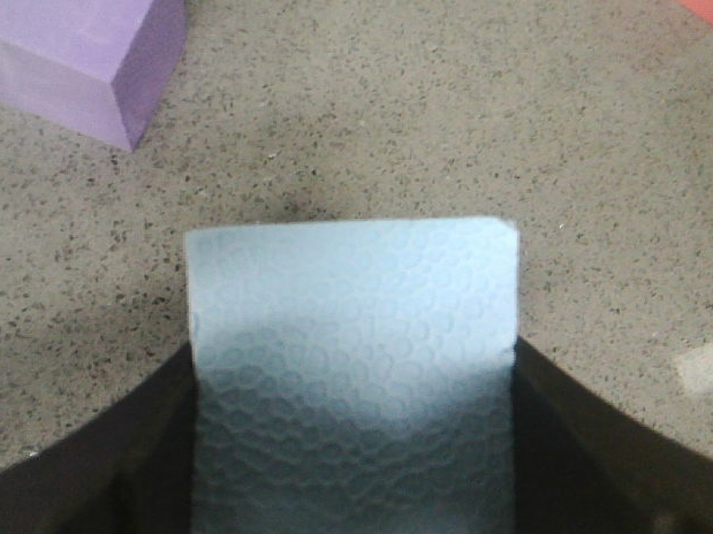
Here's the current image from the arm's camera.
The spot at 639,412 is at a depth of 28cm.
The spot at 571,242 lies at roughly 28cm from the camera.
The range from the camera to the spot at 313,320 is 10cm.
The camera depth at the spot at 606,135 is 30cm.
Of the spot at 71,84 and the spot at 172,279, the camera is closer to the spot at 71,84.
From the spot at 433,226 to the spot at 313,320 it is 3cm.
